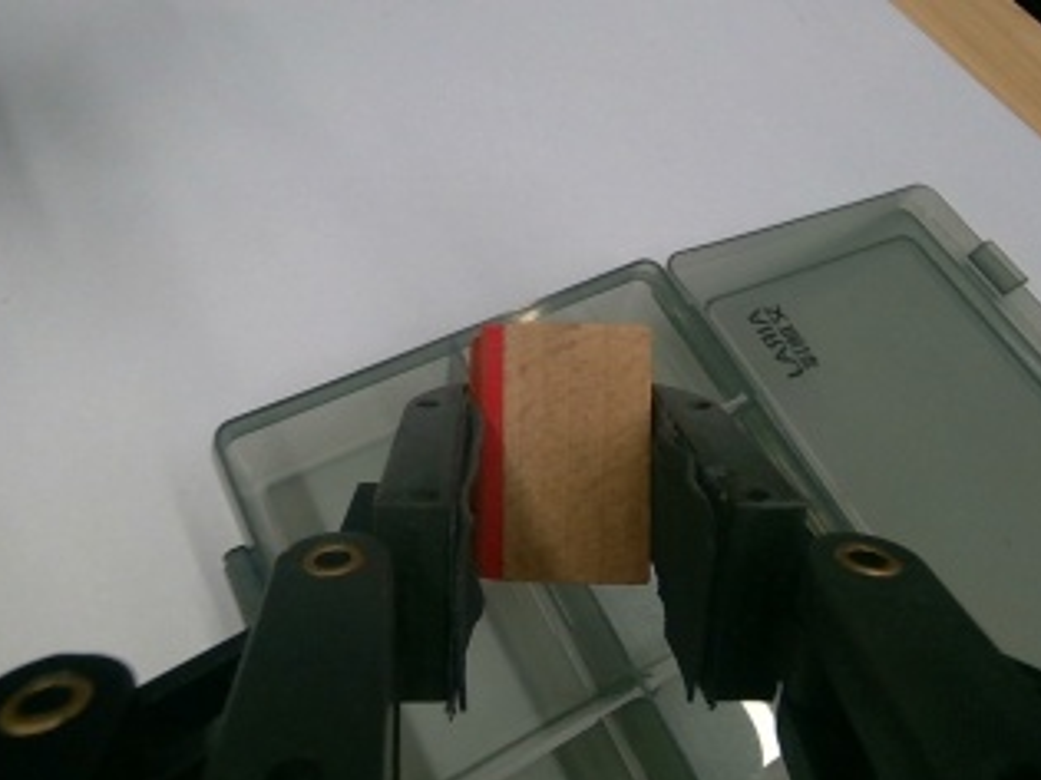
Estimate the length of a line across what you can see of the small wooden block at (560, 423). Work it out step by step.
True size ≈ 3.3 cm
Edge pixels: (560, 322), (560, 583)
Size in pixels = 583 − 322 = 261 px
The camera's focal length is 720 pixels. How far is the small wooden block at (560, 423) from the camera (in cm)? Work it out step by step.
Distance from the camera = focal length × true size / size in pixels = 720 × 3.3 / 261 = 9.1 cm
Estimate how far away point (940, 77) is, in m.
0.318
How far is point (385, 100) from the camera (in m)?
0.282
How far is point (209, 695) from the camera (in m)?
0.063
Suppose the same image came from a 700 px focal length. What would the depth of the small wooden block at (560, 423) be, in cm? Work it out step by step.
Distance from the camera = focal length × true size / size in pixels = 700 × 3.3 / 261 = 8.9 cm
